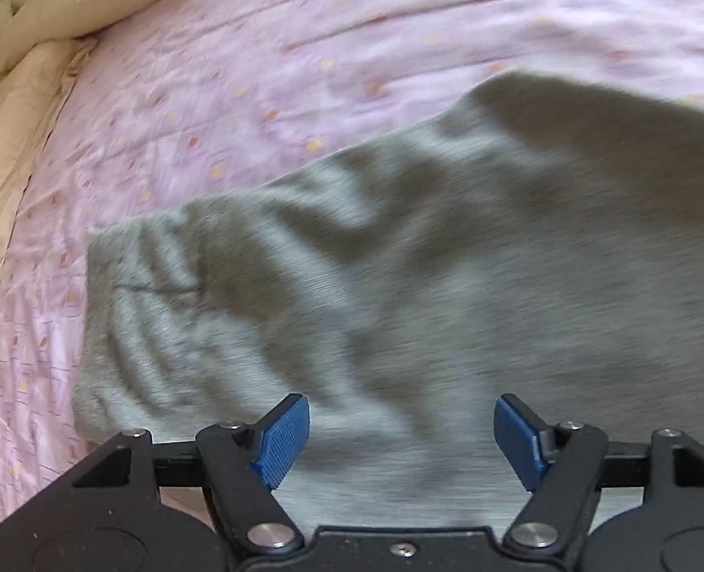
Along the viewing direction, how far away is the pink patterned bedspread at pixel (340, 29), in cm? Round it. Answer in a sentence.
Along the camera's viewing axis, the pink patterned bedspread at pixel (340, 29) is 32 centimeters out.
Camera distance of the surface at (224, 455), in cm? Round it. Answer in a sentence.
The depth of the surface at (224, 455) is 9 centimeters.
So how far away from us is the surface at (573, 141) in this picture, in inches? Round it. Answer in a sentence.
Seen from the camera, the surface at (573, 141) lies at a depth of 7 inches.
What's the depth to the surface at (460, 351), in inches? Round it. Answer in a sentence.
The surface at (460, 351) appears at a camera distance of 7 inches.
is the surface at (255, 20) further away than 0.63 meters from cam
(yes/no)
no
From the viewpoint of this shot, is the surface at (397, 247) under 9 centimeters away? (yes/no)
no
